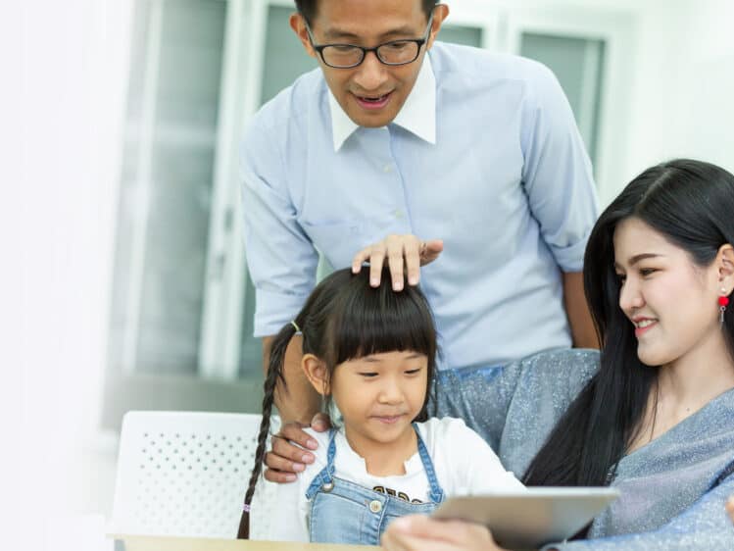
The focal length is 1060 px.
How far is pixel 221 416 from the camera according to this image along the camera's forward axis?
1887 millimetres

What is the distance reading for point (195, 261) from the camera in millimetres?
4925

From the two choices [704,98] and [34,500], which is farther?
[704,98]

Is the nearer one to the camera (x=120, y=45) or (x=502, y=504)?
(x=502, y=504)

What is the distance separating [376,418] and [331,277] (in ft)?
0.85

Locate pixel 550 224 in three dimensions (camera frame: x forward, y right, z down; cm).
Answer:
(189, 32, -9)

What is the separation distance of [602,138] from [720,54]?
729 mm

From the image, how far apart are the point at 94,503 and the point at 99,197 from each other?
156 centimetres

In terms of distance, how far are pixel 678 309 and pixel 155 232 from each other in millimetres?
3663

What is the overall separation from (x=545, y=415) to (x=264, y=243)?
608mm

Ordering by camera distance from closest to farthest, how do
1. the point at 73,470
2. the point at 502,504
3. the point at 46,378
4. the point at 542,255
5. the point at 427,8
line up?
the point at 502,504 → the point at 427,8 → the point at 542,255 → the point at 46,378 → the point at 73,470

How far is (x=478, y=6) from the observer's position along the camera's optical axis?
487cm

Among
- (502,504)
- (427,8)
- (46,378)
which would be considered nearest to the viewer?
(502,504)

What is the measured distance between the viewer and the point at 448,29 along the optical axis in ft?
16.0

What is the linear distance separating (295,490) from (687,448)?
0.60 meters

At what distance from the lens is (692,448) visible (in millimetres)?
1503

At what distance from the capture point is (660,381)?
1677 mm

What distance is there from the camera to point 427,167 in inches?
73.0

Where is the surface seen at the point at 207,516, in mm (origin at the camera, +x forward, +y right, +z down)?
(1895, -288, 433)

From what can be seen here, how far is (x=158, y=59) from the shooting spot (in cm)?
491

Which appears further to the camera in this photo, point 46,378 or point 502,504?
point 46,378

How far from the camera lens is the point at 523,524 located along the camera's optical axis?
1.09 meters

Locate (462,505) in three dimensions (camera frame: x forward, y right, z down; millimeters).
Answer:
(1022, 91, 221)
